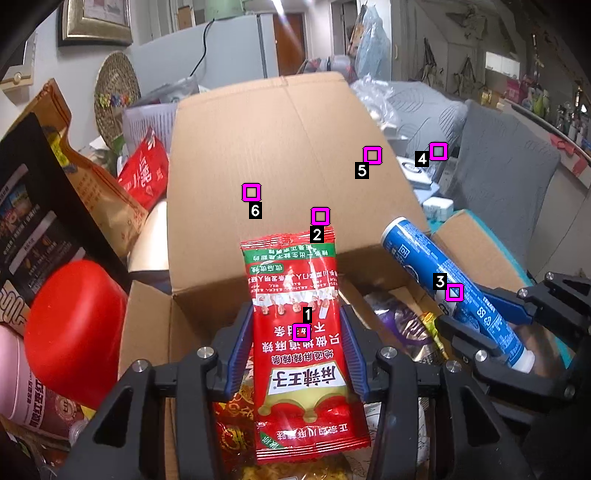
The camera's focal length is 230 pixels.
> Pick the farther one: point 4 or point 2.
Point 4.
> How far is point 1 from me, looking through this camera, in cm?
10.8 centimeters.
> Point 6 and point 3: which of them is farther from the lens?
Point 6.
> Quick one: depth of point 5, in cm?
20.3 centimeters.
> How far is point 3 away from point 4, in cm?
46.4 centimeters.
